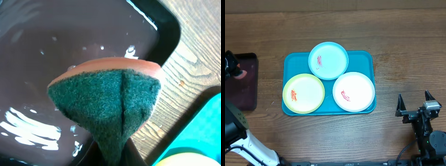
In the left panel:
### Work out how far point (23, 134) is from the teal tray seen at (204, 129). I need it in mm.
291 mm.

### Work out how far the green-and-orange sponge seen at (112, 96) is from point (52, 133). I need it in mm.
178 mm.

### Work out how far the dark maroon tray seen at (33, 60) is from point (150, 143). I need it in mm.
218 mm.

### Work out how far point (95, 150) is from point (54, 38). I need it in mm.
150 mm.

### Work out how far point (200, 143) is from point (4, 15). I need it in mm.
353 mm.

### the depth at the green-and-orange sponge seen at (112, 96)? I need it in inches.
2.5 in.

